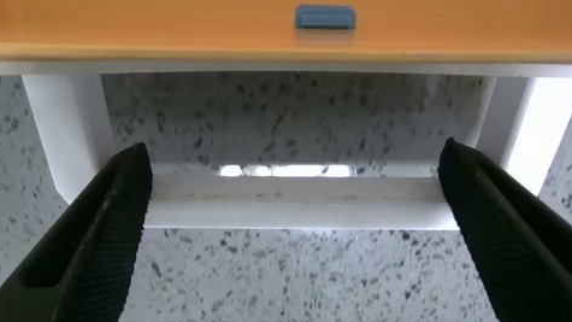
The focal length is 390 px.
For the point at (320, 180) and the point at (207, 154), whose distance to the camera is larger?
point at (207, 154)
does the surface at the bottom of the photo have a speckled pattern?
yes, it's covered in dark specks.
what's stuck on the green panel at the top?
the panel is orange, with a small grey-blue block on it
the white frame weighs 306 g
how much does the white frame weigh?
306 g
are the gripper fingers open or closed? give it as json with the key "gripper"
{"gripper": "open"}
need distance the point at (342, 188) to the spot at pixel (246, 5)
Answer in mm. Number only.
63
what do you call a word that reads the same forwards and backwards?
a palindrome
